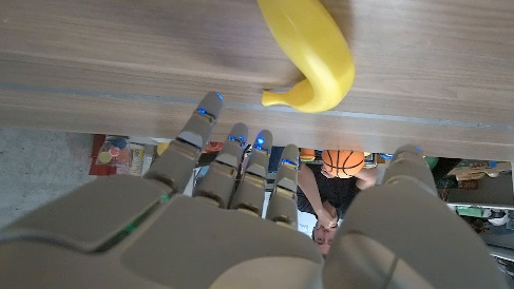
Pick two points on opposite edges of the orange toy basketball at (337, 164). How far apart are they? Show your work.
Real span ≈ 10.5 cm
Opposite edges: (323, 164), (363, 164)
Apparent span = 363 − 323 = 40 px
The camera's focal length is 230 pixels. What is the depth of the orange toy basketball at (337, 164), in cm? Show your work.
Depth = focal length × real span / apparent span = 230 × 10.5 / 40 = 60.4 cm
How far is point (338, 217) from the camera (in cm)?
132.0
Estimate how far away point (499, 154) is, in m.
0.568
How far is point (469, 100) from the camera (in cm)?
27.5
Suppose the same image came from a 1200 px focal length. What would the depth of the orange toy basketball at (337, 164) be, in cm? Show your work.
Depth = focal length × real span / apparent span = 1200 × 10.5 / 40 = 315.0 cm
